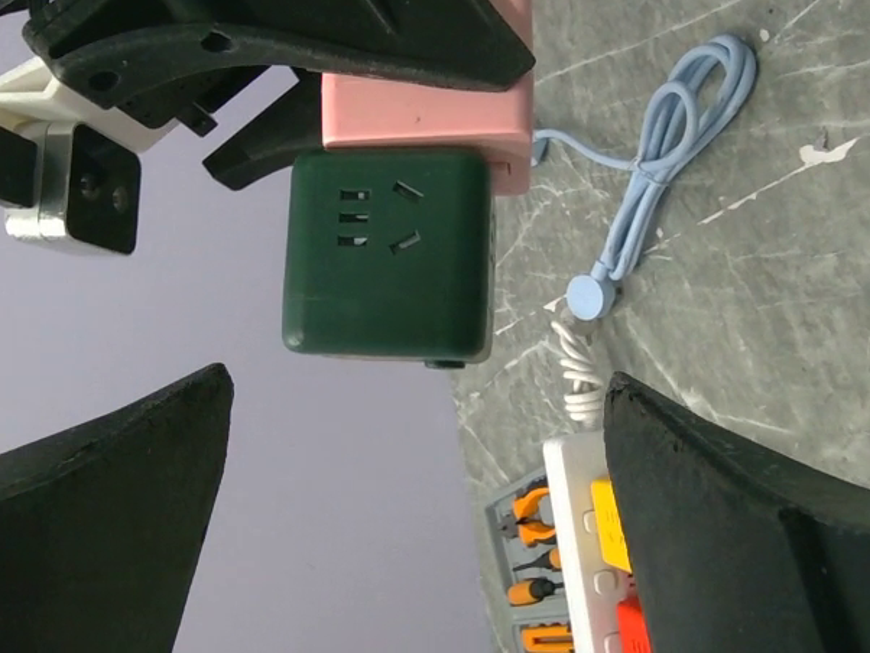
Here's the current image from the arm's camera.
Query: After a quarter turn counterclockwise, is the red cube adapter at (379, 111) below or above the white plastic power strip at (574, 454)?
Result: Below.
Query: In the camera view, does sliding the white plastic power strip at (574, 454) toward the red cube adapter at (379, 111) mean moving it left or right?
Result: Left.
